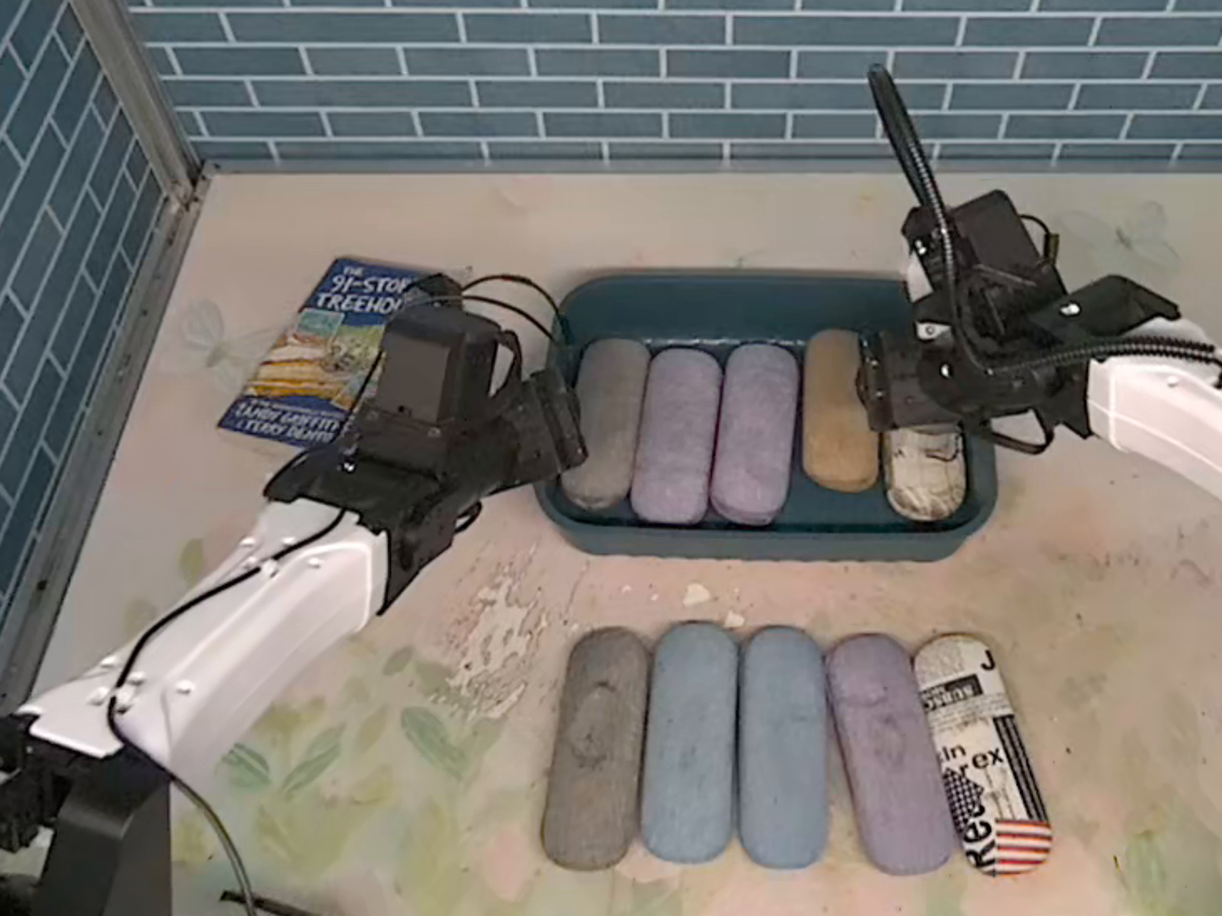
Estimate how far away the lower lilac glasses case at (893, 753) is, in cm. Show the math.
Endpoints: (873, 630), (913, 876)
True size ≈ 16.3 cm
Apparent size = √((913 - 873)² + (876 - 630)²) = 249 px
Focal length ≈ 1230 px
Distance = focal length × true size / apparent size = 1230 × 16.3 / 249 = 80.5 cm
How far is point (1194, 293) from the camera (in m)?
1.149
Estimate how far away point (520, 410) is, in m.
0.795
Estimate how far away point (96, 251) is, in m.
1.120
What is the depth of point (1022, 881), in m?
0.813
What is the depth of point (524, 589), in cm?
95.0
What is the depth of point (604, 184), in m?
1.269
